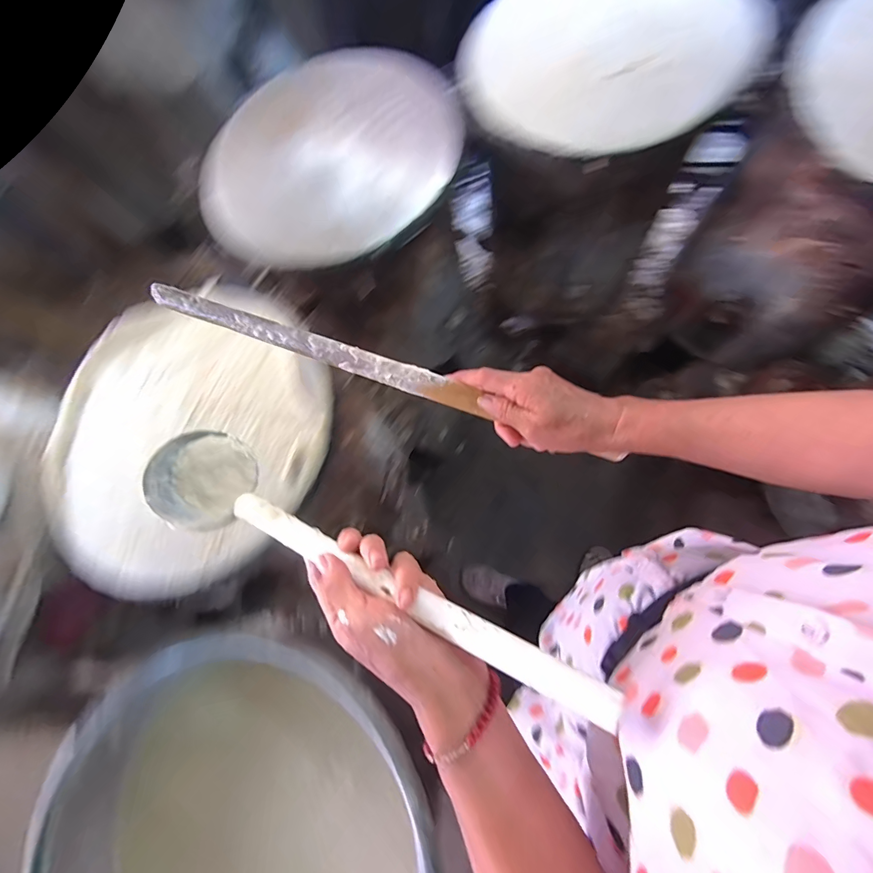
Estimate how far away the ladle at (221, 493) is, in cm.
28.7
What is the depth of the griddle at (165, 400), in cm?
49.4
